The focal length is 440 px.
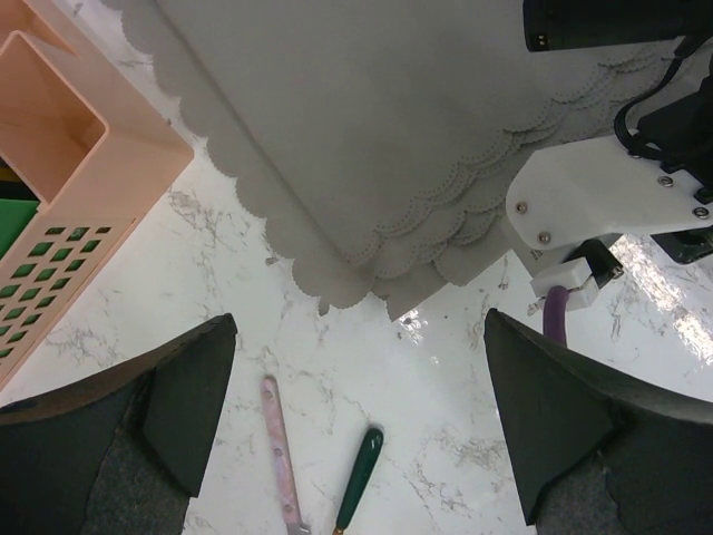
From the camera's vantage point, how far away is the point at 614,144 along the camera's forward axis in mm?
194

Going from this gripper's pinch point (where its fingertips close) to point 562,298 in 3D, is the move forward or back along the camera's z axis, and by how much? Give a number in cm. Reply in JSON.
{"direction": "forward", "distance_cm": 3.2}

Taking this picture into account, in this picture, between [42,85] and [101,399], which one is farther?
[42,85]

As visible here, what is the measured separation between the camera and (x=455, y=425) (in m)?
0.32

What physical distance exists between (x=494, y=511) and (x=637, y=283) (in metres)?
0.19

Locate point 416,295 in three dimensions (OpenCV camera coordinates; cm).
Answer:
(3.6, 1.8, 29.5)

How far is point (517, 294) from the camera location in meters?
0.30

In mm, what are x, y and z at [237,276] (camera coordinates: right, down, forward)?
(-96, 6, 334)

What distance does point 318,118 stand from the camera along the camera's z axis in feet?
0.99

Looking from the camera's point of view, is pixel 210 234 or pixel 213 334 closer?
pixel 213 334

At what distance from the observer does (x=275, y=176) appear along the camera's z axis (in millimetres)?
315

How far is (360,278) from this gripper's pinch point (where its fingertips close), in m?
0.15

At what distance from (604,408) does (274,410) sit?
0.29 meters

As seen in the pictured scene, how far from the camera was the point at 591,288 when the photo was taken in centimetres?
18.1

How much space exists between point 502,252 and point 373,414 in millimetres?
151

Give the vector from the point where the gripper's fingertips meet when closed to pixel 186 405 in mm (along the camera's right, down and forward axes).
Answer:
(-42, 15, -41)

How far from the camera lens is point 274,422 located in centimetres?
33.4

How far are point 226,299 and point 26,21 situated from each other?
0.821 ft

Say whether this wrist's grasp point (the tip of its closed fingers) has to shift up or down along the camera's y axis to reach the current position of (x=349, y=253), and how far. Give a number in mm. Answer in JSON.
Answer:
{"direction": "up", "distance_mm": 29}

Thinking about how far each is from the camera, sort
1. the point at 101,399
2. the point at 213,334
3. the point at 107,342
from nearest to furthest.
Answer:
the point at 101,399, the point at 213,334, the point at 107,342

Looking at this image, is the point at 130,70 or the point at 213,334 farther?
the point at 130,70

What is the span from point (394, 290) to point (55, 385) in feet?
1.02

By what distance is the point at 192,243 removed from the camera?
0.34m

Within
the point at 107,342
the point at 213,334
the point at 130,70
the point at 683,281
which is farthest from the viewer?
the point at 107,342

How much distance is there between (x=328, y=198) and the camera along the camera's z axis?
305mm

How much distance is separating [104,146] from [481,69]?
0.770ft

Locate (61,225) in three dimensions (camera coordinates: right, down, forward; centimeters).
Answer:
(-19.5, -2.8, 28.0)
